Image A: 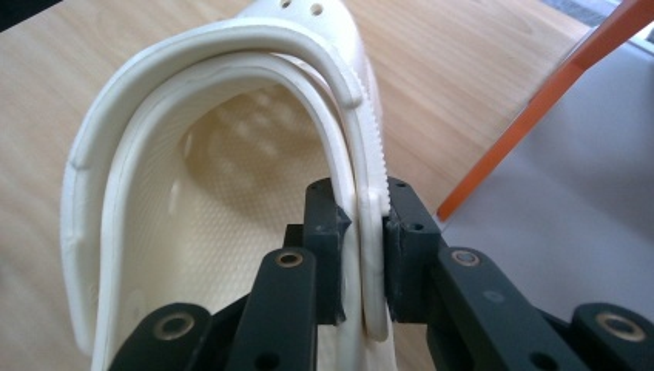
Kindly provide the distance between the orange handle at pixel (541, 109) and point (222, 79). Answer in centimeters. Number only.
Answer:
13.9
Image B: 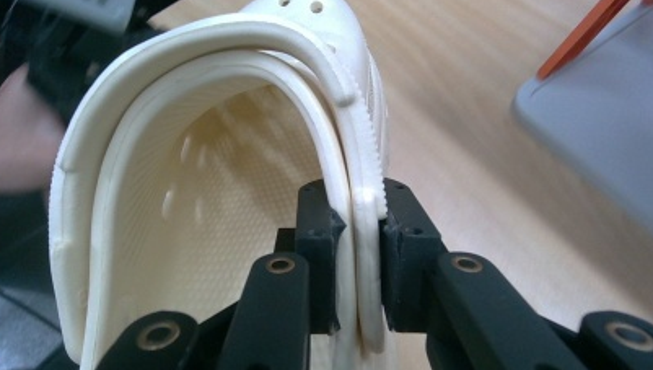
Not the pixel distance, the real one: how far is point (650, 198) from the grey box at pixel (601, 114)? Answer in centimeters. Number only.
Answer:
6.4
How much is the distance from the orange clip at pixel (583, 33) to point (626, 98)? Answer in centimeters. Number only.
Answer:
5.9
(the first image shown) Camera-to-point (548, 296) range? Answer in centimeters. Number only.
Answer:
17.2
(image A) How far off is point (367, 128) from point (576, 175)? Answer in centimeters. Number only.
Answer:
17.9
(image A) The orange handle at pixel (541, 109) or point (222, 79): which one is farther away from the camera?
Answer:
orange handle at pixel (541, 109)
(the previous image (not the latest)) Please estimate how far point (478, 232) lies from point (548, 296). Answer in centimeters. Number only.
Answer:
4.5
